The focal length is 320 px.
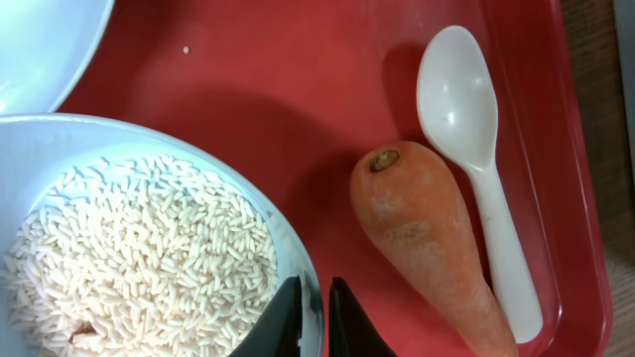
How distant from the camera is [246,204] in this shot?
10.8cm

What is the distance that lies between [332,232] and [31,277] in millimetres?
106

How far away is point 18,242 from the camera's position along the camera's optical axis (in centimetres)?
10.5

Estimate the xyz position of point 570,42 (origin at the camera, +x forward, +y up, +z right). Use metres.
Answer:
(0.135, 0.059, 0.107)

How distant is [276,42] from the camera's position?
4.43 inches

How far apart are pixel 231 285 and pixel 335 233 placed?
46 mm

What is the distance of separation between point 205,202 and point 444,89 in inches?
3.69

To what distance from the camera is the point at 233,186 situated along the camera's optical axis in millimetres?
107

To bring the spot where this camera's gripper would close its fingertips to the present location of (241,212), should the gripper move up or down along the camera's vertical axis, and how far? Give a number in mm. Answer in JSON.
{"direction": "up", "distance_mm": 22}

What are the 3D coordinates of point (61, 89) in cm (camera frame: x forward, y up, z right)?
(9.3, 2.6, -7.5)

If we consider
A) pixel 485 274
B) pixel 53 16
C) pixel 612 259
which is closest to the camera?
pixel 53 16

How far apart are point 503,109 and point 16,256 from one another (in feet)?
0.615

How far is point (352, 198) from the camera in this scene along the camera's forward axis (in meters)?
0.111

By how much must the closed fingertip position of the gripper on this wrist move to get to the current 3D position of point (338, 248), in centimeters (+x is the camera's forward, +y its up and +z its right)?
(4.2, 0.4, 1.0)

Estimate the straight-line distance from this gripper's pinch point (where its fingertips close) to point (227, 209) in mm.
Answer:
41

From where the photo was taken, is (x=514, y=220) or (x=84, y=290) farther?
(x=514, y=220)

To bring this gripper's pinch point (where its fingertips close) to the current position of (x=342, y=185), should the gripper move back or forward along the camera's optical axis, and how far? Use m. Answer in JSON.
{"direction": "forward", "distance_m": 0.035}

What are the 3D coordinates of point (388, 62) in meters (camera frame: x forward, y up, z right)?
(0.121, 0.044, 0.027)

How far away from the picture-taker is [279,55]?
11.4cm

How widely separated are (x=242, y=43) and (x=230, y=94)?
0.018 metres

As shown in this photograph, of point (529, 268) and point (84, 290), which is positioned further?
point (529, 268)

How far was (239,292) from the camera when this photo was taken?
0.116 meters

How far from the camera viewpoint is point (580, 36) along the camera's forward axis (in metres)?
0.136

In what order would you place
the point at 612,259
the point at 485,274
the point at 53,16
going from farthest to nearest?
1. the point at 612,259
2. the point at 485,274
3. the point at 53,16

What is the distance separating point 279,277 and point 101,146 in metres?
0.071

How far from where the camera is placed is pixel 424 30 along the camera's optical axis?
0.121m

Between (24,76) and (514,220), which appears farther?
(514,220)
